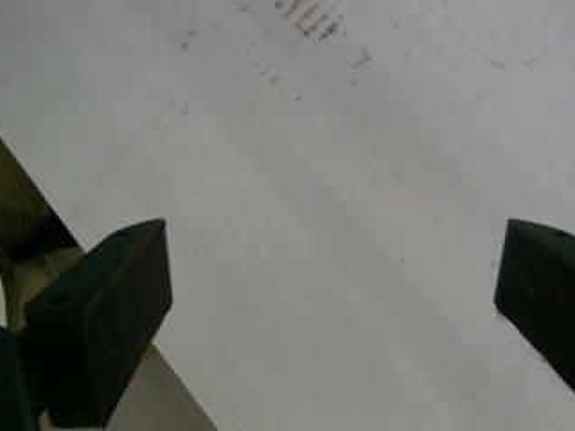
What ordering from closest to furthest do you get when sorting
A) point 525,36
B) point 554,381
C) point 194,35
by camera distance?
point 554,381 → point 525,36 → point 194,35

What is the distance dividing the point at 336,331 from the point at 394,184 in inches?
4.02

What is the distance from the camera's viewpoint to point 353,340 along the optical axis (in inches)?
9.67

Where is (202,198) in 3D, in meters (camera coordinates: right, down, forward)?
(-0.059, -0.012, 0.273)

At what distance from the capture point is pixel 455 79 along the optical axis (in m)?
0.26

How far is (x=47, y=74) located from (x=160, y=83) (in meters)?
0.10

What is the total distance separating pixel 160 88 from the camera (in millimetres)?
288

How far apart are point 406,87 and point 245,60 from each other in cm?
11.5

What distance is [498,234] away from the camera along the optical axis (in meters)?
0.24

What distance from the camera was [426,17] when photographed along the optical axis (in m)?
0.27

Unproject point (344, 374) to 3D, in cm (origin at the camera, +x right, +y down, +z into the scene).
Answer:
(3.6, 10.0, 24.4)

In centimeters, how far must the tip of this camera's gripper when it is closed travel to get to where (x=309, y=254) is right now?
14.6

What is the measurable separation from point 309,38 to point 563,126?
6.95 inches

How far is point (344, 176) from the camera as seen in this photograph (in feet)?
0.85

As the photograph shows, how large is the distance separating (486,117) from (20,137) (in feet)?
1.11

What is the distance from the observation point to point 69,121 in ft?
0.97

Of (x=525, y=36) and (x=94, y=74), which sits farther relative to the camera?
(x=94, y=74)

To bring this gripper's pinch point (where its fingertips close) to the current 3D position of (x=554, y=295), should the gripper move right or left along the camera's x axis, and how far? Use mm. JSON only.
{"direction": "right", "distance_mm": 44}

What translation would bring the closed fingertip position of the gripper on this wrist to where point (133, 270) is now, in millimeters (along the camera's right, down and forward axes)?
(-42, 2, -34)

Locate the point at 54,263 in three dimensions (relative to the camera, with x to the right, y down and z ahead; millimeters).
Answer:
(-260, 53, 439)

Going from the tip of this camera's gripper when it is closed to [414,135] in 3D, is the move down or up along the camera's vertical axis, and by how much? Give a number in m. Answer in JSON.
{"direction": "up", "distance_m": 0.061}

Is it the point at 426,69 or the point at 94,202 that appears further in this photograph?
the point at 94,202

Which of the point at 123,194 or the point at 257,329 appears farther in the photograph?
the point at 123,194

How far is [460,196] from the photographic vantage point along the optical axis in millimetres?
247

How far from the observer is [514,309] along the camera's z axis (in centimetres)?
9.2

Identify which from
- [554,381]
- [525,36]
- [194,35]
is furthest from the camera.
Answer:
[194,35]

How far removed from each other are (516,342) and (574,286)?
18.7 centimetres
